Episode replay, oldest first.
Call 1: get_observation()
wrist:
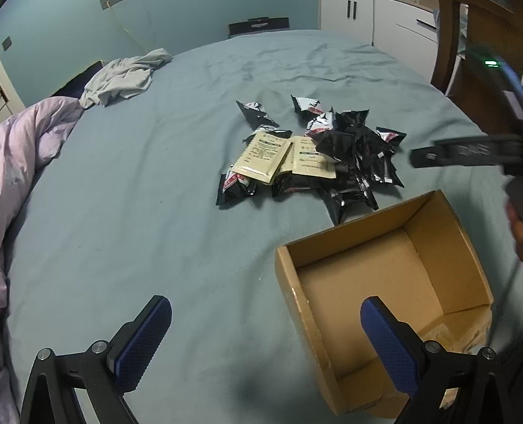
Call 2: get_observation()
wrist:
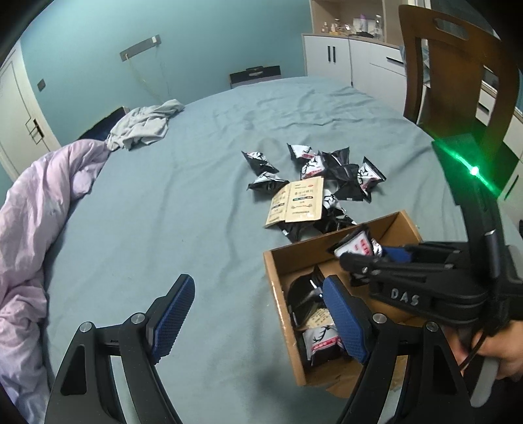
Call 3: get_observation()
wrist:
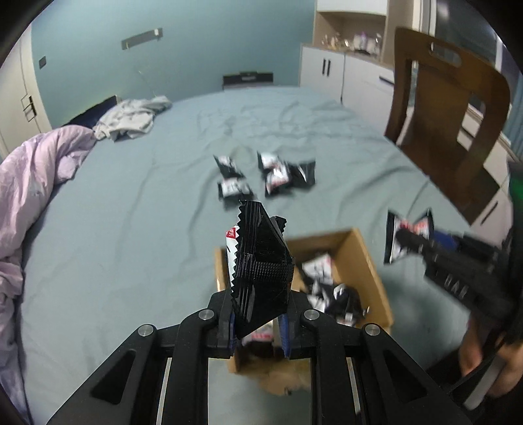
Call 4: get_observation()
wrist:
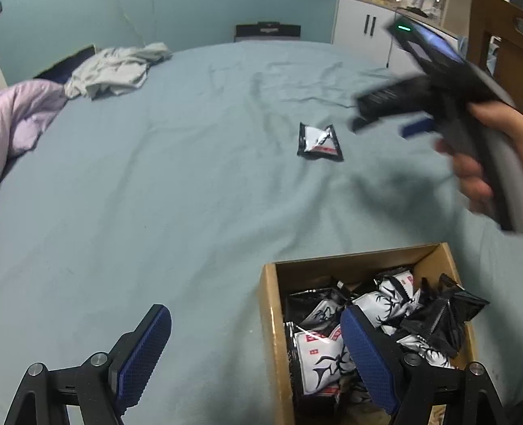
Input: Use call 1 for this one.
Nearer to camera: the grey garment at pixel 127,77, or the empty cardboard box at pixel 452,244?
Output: empty cardboard box
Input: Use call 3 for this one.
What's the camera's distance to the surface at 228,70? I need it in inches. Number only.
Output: 52.2
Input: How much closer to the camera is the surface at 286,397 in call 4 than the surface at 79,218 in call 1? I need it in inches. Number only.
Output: 7.0
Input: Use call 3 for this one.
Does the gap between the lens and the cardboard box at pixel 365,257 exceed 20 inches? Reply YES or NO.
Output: NO
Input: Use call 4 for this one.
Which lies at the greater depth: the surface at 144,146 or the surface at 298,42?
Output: surface at 298,42
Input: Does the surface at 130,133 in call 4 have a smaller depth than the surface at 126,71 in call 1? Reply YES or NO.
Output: YES
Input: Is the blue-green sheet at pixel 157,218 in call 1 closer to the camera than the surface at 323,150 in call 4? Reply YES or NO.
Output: YES
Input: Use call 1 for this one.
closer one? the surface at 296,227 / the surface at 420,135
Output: surface at 296,227
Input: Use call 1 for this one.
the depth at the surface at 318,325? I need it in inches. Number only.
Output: 7.8
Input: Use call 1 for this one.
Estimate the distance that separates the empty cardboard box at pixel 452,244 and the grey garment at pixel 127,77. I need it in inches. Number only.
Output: 31.7
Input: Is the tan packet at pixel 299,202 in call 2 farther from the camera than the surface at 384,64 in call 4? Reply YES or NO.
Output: NO
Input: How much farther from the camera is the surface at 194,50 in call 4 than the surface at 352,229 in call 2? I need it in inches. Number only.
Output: 19.6
